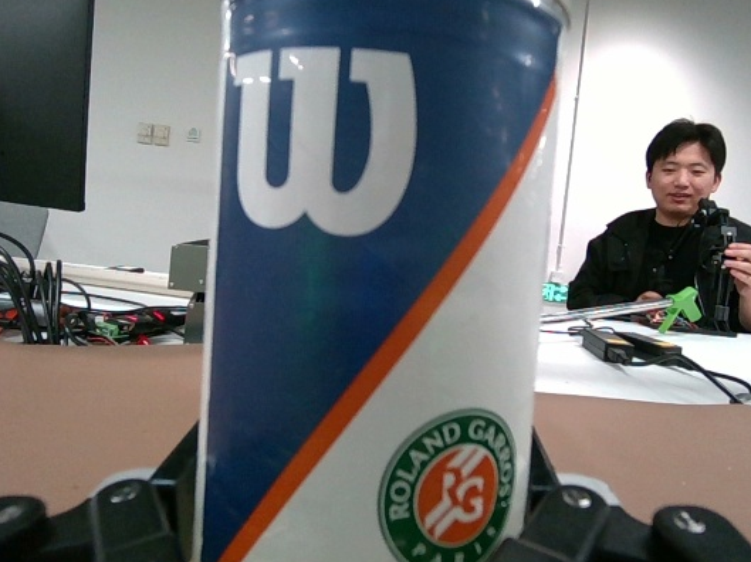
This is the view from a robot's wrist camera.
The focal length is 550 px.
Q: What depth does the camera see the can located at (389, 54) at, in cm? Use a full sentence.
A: The z-distance from the camera to the can located at (389, 54) is 8.5 centimeters.
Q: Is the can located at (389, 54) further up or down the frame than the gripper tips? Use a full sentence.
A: The can located at (389, 54) is further up in the frame.
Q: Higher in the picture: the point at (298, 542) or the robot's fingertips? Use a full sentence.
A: In the picture, the robot's fingertips appear higher than the point at (298, 542).
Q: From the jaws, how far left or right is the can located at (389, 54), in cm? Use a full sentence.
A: Lining my fingers up with the can located at (389, 54) takes a sideways move of 0.9 centimeters to the right.
